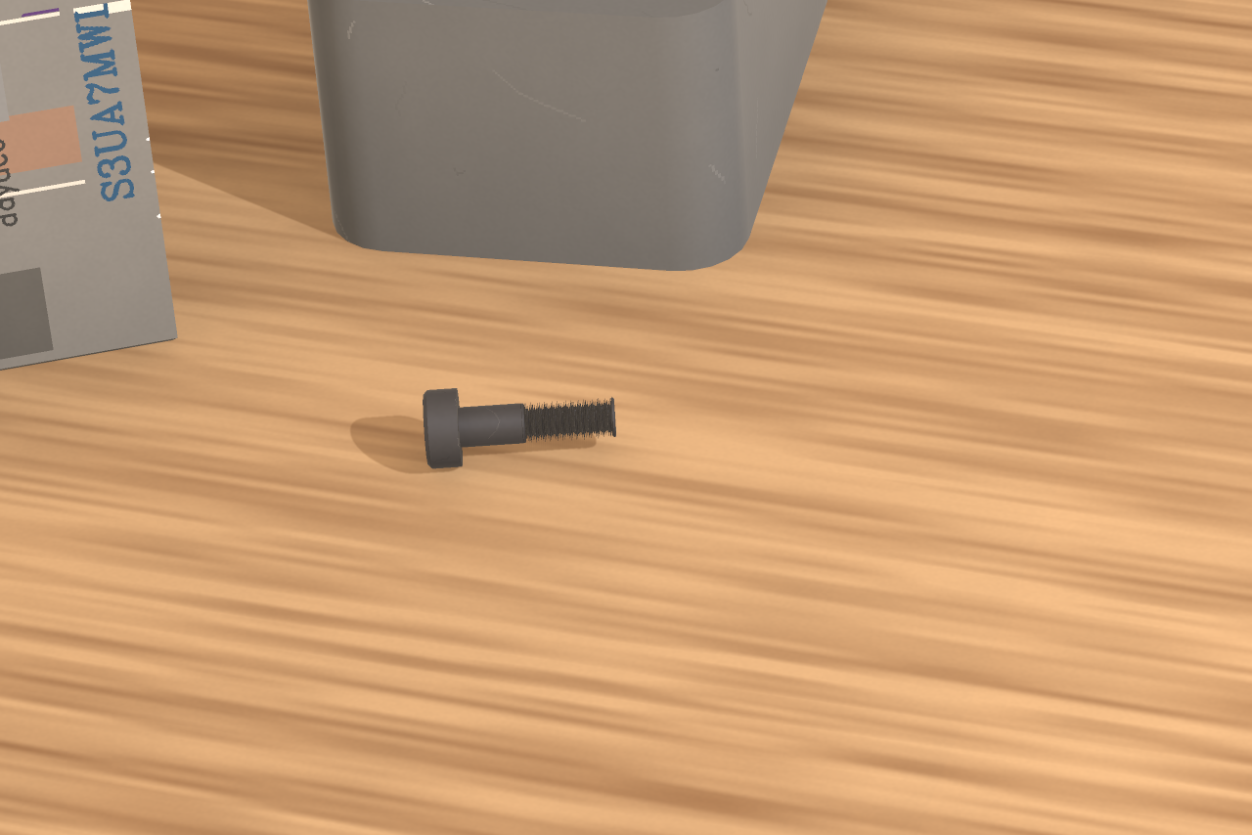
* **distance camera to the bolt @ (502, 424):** 654mm
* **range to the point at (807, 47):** 742mm
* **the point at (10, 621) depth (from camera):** 635mm
